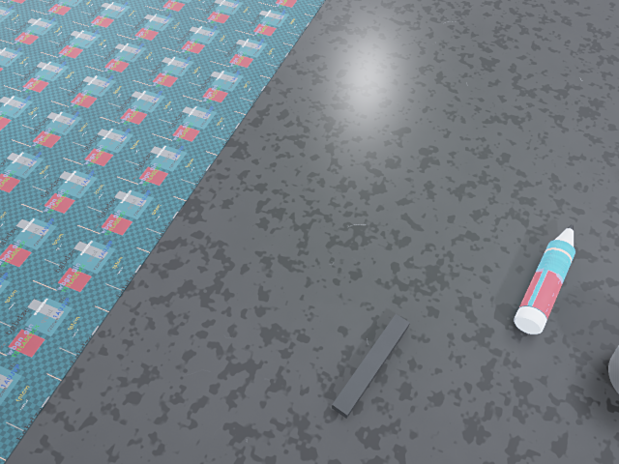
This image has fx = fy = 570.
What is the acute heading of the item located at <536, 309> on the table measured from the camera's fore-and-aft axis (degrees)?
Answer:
31
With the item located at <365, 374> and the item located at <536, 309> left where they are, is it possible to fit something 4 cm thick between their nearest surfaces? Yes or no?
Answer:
Yes
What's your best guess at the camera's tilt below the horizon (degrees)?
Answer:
55
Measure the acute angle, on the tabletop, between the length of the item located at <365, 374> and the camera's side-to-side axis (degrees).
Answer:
54
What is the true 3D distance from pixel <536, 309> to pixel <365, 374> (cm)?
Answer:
12
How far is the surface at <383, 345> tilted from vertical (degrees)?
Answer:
90
